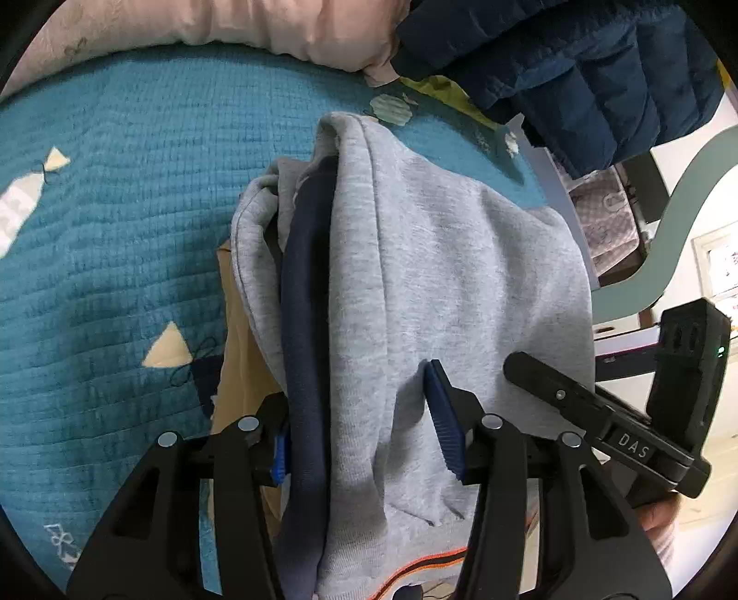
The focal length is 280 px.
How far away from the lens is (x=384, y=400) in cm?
8.3

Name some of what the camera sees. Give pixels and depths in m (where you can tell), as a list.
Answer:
- folded grey sweatshirt [438,254]: 0.118 m
- folded tan garment [240,333]
- teal quilt [115,207]

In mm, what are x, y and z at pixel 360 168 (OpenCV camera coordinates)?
(-3, -45, 92)

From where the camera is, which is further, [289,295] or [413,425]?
[413,425]

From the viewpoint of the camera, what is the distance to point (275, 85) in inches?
9.37

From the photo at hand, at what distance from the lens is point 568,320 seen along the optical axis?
0.144m

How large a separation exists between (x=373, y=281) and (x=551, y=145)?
0.548 metres

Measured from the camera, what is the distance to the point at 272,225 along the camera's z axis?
0.105 m

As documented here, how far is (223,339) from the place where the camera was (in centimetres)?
17.1

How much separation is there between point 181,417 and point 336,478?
0.131 m

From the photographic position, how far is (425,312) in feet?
0.366

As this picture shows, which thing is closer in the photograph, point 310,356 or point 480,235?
point 310,356

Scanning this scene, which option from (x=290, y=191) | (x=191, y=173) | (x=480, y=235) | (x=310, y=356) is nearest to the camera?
(x=310, y=356)

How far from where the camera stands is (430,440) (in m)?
0.116

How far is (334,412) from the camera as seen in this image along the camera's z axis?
7.8 cm

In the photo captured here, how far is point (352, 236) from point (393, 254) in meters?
0.019

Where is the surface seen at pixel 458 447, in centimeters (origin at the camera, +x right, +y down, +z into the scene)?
(2.5, 4.1, 6.8)

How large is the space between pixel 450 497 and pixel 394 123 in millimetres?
417
